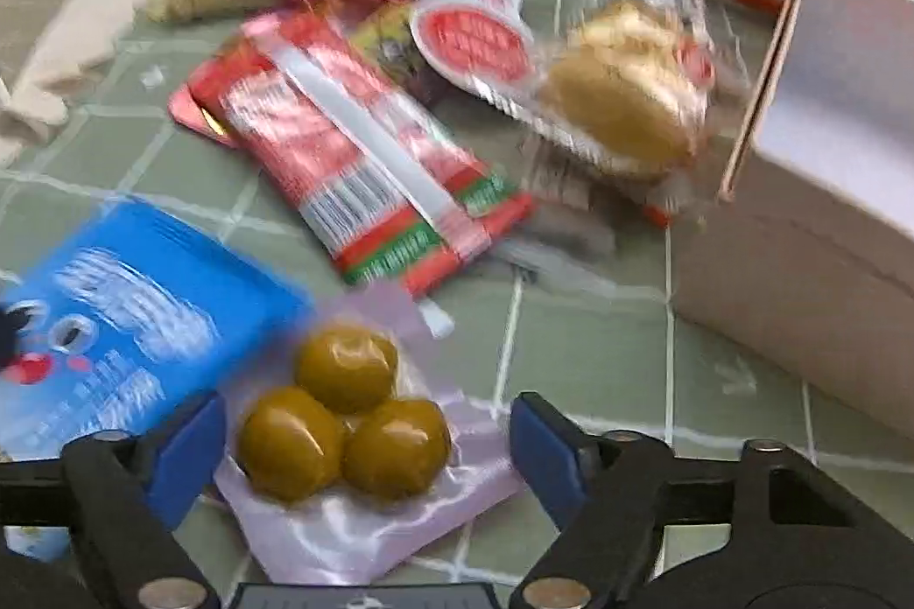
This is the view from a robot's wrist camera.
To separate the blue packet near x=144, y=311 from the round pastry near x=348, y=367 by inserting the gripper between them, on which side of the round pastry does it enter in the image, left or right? Left.
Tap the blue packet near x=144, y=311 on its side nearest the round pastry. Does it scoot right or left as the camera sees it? Left.
